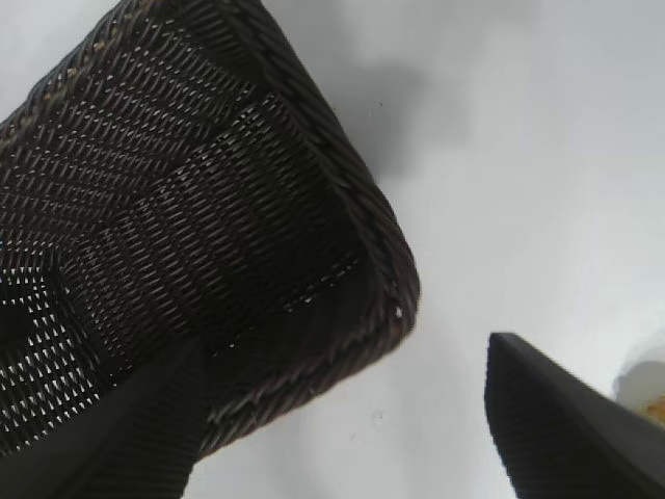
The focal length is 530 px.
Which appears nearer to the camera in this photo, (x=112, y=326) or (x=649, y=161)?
(x=649, y=161)

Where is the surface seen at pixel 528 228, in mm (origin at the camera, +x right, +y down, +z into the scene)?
(115, -6, 320)

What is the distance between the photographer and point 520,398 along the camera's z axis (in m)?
0.103

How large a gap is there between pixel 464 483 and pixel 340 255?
0.516 feet

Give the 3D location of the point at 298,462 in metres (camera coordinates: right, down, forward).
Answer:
(-0.024, 0.146, 0.349)

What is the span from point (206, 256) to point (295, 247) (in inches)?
2.56

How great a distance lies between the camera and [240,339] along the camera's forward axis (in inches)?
13.80

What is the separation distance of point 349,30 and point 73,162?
19.3 centimetres

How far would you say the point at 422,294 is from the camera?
33.3 centimetres

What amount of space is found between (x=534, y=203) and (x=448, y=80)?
93 mm

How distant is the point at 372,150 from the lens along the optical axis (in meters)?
0.345

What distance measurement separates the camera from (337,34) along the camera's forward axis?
0.353 meters

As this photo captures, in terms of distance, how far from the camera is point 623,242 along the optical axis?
30.8 centimetres

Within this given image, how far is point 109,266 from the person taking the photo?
15.14 inches

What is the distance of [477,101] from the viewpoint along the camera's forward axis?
1.081 feet

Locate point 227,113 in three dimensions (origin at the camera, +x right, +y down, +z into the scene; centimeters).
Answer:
(-7.4, -8.4, 36.1)

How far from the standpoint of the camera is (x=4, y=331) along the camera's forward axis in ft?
1.123

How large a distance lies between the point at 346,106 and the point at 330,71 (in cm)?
2.6

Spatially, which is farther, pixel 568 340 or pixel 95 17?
pixel 95 17

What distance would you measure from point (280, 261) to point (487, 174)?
0.143 meters
